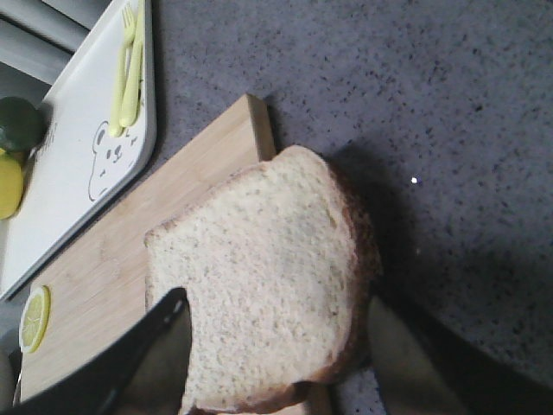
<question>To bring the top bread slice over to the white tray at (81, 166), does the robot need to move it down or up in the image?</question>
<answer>Up</answer>
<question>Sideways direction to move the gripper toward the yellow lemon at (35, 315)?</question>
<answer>Left</answer>
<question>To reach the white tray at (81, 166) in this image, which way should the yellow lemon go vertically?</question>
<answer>Up</answer>
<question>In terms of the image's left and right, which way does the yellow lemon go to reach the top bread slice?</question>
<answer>Right</answer>
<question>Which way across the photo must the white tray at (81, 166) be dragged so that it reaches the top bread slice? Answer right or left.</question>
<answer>Right</answer>
